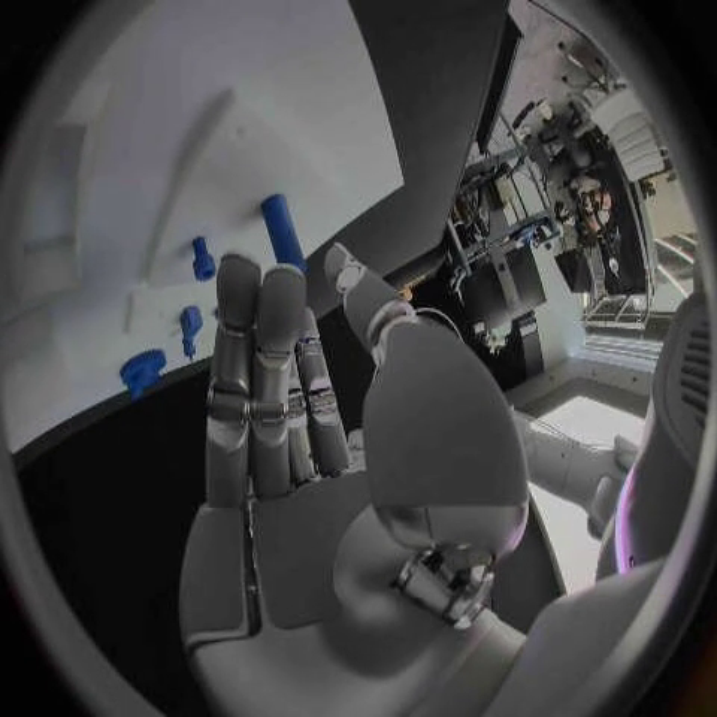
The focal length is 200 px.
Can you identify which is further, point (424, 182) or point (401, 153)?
point (424, 182)

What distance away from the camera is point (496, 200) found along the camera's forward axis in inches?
34.90

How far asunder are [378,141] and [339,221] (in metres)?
0.084

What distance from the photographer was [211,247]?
107mm

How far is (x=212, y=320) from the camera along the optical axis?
0.211m

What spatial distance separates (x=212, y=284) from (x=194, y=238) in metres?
0.065

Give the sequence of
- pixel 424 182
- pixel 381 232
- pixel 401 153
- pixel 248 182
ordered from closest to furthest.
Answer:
1. pixel 248 182
2. pixel 401 153
3. pixel 424 182
4. pixel 381 232

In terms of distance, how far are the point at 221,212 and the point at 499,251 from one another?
1.246m

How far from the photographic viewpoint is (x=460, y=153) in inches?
5.48

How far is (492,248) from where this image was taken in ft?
2.931

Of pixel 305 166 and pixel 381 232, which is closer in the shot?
pixel 305 166

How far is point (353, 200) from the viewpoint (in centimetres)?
15.6

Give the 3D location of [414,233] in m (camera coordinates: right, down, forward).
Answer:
(0.114, -0.182, 0.332)

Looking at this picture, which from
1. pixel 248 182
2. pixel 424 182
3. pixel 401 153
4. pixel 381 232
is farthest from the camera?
pixel 381 232

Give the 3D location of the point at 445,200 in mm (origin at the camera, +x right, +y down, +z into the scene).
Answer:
(136, -183, 241)

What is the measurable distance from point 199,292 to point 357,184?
153 mm

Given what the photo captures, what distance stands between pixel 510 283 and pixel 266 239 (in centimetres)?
120.1

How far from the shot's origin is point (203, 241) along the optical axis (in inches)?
3.63

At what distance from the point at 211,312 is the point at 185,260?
100mm

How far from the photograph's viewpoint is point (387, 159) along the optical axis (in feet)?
0.398

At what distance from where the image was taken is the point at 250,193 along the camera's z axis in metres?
0.091

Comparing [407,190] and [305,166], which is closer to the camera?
[305,166]

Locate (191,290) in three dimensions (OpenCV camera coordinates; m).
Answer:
(-0.135, -0.045, 0.132)
